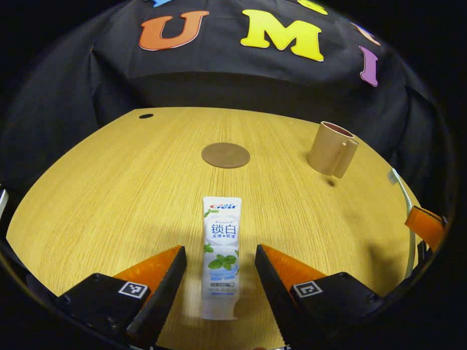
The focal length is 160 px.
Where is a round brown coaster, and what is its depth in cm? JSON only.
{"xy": [225, 155], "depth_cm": 28.6}
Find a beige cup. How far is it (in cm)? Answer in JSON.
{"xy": [335, 145], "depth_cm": 21.7}
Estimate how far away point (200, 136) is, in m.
0.346
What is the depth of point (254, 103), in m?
0.544
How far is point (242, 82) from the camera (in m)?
0.476
